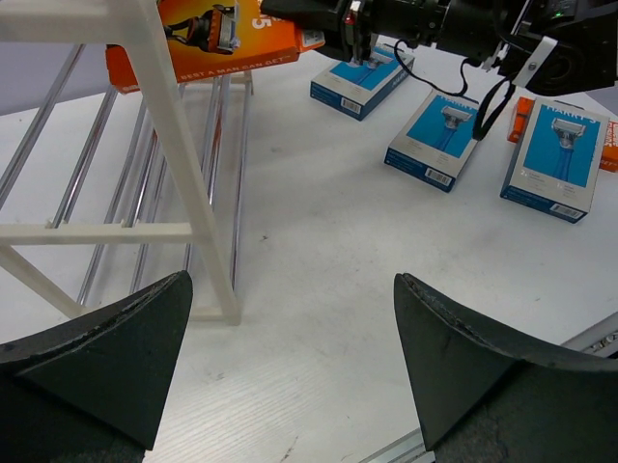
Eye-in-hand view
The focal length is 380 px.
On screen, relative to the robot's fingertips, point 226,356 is lower.
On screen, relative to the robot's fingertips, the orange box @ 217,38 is higher.
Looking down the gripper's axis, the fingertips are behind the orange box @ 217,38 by 272 millimeters.
